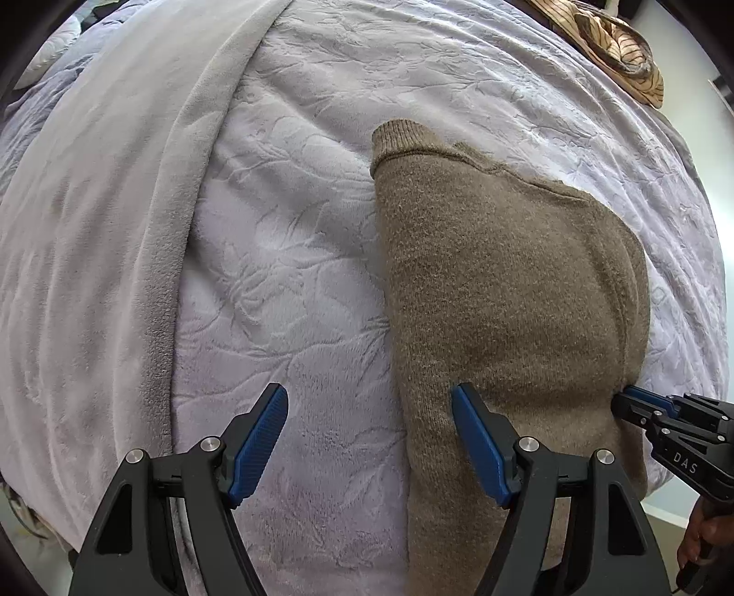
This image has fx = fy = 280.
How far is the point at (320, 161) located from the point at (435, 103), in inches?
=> 4.8 in.
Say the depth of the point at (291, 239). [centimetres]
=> 16.5 cm.
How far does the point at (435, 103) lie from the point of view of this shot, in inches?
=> 7.6 in.
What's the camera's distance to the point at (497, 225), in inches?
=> 5.1 in.
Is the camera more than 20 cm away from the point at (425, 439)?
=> No.
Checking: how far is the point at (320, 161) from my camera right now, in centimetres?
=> 17.4 cm.
